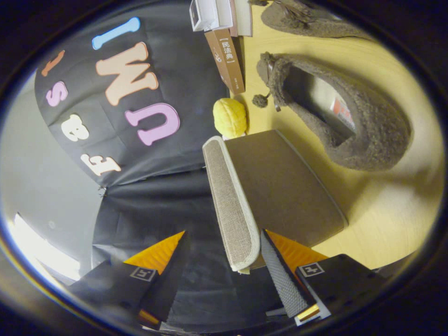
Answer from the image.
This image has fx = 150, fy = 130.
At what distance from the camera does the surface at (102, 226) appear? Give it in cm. around 92.8 cm
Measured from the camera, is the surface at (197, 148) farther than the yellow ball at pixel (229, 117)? yes
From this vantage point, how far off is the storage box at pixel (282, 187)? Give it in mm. around 212 mm
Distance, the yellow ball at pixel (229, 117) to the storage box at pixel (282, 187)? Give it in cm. around 35.8 cm
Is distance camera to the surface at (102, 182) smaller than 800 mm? no
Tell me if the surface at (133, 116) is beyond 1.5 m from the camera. no
